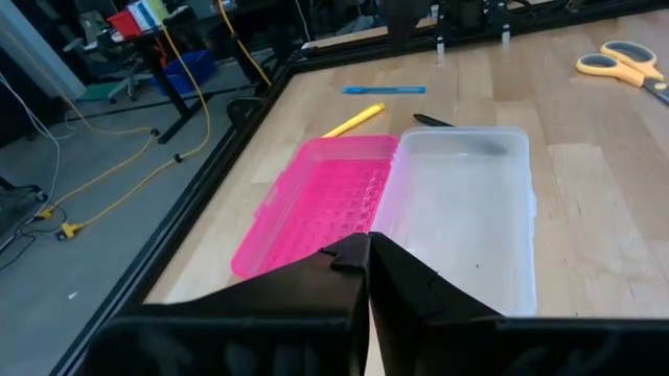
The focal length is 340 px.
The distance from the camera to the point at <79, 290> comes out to 1.78 m.
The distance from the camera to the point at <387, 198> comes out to 0.35 m.
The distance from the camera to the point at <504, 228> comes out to 0.31 m.
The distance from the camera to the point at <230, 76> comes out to 3.45 m.
